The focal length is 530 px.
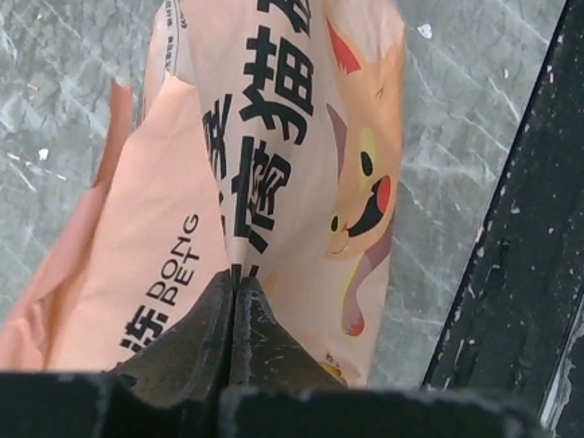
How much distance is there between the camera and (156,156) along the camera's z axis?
0.677 feet

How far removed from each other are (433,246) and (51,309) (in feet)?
0.68

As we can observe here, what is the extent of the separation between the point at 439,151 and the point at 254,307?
229 mm

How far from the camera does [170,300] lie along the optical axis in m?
0.17

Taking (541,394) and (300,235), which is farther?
(541,394)

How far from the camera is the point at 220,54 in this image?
149mm

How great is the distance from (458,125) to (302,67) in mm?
192

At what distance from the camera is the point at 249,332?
0.328 ft

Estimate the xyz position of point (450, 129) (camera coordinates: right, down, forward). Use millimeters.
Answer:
(93, -53, 318)

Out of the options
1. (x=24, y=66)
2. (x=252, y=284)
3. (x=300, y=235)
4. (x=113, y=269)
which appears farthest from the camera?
(x=24, y=66)

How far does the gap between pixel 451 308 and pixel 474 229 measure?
0.05 m

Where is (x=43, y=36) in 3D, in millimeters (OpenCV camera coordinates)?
(-156, -114, 321)

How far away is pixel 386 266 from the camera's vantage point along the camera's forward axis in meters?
0.23

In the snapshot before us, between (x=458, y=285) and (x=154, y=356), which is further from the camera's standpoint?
(x=458, y=285)

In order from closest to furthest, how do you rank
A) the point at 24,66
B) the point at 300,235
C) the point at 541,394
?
the point at 300,235 → the point at 541,394 → the point at 24,66

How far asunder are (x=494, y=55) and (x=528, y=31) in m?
0.03

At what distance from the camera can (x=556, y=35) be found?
33.1cm

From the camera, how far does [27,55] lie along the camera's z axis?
0.32m

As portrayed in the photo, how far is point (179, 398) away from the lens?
0.07m

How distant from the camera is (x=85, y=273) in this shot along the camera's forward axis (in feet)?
0.63

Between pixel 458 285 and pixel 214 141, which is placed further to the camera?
pixel 458 285

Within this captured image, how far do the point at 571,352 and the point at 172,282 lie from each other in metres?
0.23

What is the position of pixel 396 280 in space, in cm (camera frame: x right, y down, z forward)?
(5.9, 3.5, 30.2)
